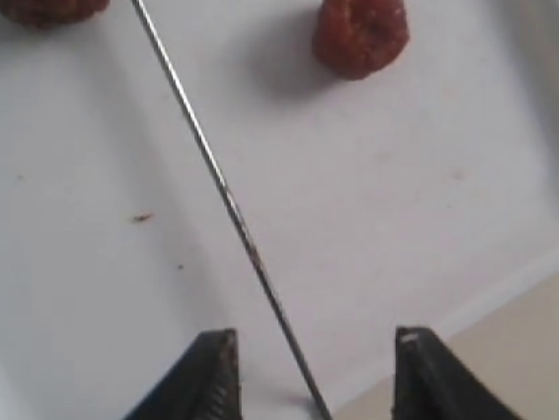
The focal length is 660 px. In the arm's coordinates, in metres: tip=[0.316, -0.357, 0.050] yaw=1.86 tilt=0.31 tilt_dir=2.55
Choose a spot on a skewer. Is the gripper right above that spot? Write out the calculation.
Skewer: pixel (232, 207)
Spot straight below the gripper: (260, 282)
Gap right in the image ≈ -0.007 m
Gap up in the image ≈ 0.021 m
Image right, in the arm's axes = (cos(yaw), sin(yaw)) = (cos(1.86), sin(1.86)) = (-0.285, 0.958)
Image up, in the arm's axes = (-sin(yaw), cos(yaw)) = (-0.958, -0.285)
Move = gap right · image right + gap up · image up = -0.007 · (-0.285, 0.958) + 0.021 · (-0.958, -0.285) = (-0.018, -0.013) m
Goal = tip + move = (0.316, -0.357) + (-0.018, -0.013) = (0.298, -0.370) m
Length of the move = √((-0.018)² + (-0.013)²) = 0.022 m
Lined up (within 0.02 m)? 0.022 ≥ 0.02, so no
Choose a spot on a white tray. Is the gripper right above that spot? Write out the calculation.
White tray: pixel (415, 193)
Spot straight below the gripper: (260, 282)
Gap right in the image ≈ 0.044 m
Gap up in the image ≈ 0.022 m
Image right, in the arm's axes = (cos(yaw), sin(yaw)) = (cos(1.86), sin(1.86)) = (-0.285, 0.958)
Image up, in the arm's axes = (-sin(yaw), cos(yaw)) = (-0.958, -0.285)
Move = gap right · image right + gap up · image up = 0.044 · (-0.285, 0.958) + 0.022 · (-0.958, -0.285) = (-0.034, 0.036) m
Goal = tip + move = (0.316, -0.357) + (-0.034, 0.036) = (0.282, -0.321) m
Length of the move = √((-0.034)² + 0.036²) = 0.050 m
Lined up (within 0.02 m)? 0.050 ≥ 0.02, so no
